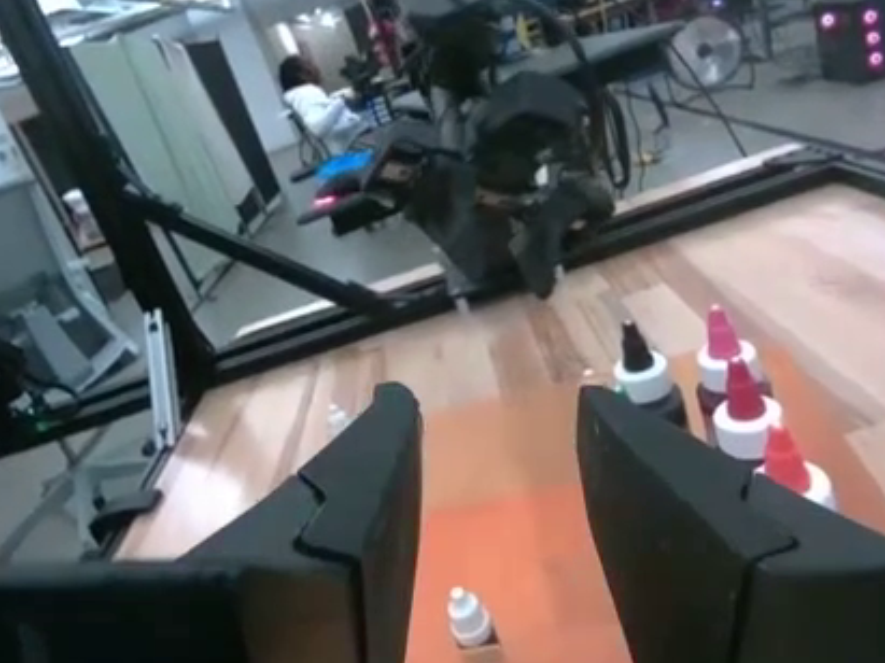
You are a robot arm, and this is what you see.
Input: Forward gap along the gripper's pointing direction between gripper tips and the white cap @ (470,623)?
Output: 5.9 in
Input: From the camera's perspective on the wrist, up or down to point at the white cap @ (470,623)?
Output: down
